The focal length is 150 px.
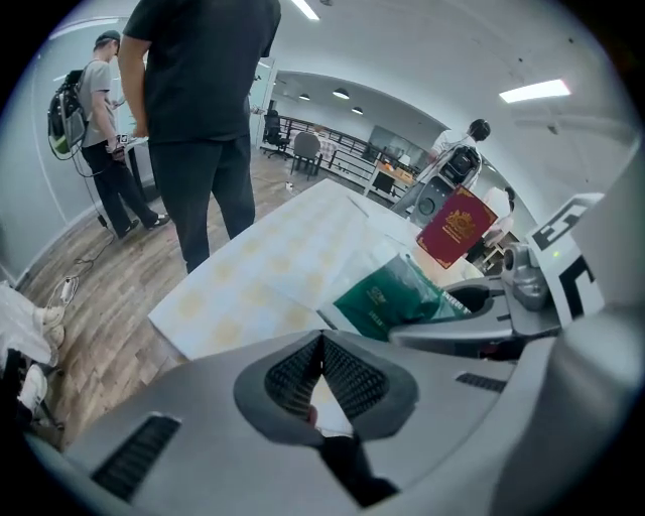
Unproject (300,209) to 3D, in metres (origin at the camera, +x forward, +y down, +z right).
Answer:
(0.429, -0.143, -0.064)

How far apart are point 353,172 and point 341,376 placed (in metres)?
4.13

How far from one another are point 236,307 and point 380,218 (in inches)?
22.39

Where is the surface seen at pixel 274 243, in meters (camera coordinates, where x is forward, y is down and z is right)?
(0.302, -0.030, -0.098)

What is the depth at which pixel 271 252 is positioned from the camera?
28.3 cm

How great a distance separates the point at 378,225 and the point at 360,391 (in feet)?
1.74

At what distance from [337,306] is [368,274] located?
0.04 meters

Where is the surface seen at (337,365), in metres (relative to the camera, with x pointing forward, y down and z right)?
(0.084, 0.067, 0.009)

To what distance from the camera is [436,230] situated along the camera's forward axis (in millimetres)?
484

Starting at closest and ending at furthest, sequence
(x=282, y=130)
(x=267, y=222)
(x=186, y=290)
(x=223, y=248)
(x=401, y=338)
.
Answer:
1. (x=401, y=338)
2. (x=186, y=290)
3. (x=223, y=248)
4. (x=267, y=222)
5. (x=282, y=130)

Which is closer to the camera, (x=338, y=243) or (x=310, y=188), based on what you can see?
(x=338, y=243)

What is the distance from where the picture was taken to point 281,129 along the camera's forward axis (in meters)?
3.11

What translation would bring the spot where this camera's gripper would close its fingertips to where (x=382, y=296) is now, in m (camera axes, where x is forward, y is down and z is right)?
(0.009, -0.021, 0.041)

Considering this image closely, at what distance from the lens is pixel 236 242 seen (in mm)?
270

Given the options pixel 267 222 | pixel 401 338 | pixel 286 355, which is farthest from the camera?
pixel 267 222

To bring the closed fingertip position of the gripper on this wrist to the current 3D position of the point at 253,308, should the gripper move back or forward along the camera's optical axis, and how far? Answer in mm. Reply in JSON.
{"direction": "forward", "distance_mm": 93}

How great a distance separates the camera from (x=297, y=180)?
2.52 meters

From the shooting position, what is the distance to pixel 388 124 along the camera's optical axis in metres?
3.15

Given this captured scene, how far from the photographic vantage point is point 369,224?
1.673ft

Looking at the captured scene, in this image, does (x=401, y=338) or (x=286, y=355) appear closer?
(x=286, y=355)

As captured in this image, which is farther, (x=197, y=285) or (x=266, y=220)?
(x=266, y=220)

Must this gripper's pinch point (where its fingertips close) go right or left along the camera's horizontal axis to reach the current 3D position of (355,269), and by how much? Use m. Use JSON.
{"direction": "right", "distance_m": 0.021}

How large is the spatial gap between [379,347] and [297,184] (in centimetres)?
267.9

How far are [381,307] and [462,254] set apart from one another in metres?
0.57

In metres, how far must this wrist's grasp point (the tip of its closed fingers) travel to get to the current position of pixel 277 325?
0.12

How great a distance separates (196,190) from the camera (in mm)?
440

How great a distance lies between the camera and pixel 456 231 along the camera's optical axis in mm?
436
